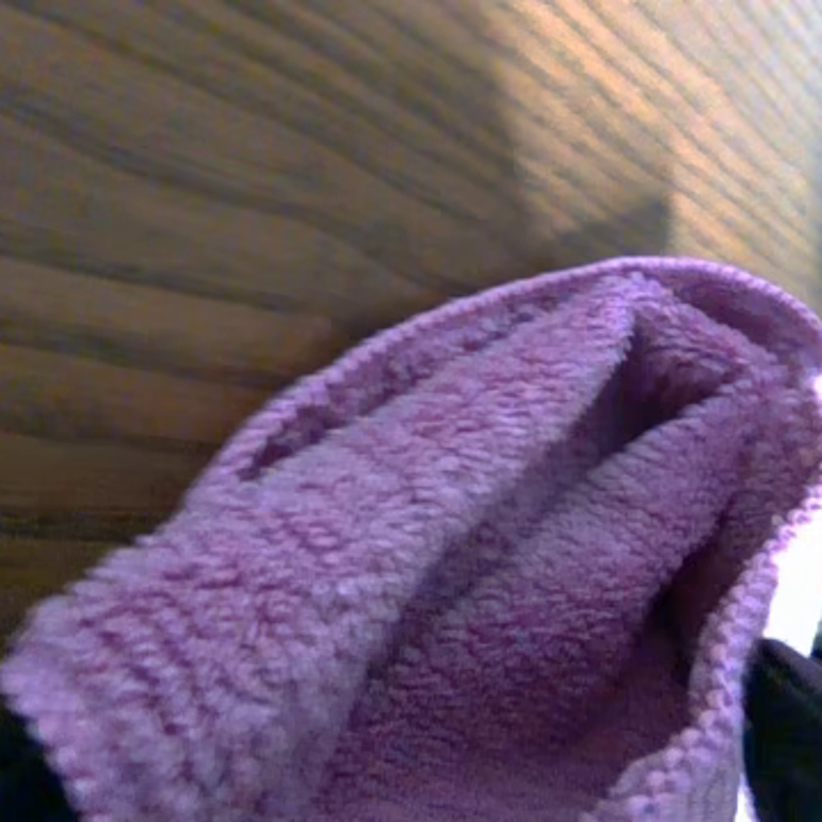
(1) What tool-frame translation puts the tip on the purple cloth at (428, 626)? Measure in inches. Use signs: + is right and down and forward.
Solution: -0.1, 0.0, 0.3
